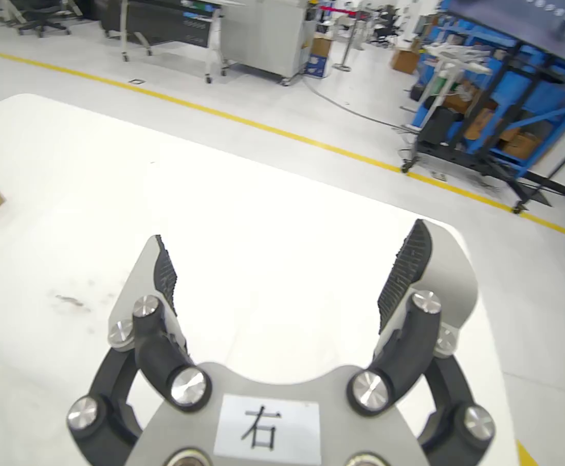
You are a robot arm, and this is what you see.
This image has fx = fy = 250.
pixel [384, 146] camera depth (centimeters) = 221
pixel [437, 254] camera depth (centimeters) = 9
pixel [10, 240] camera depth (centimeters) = 27
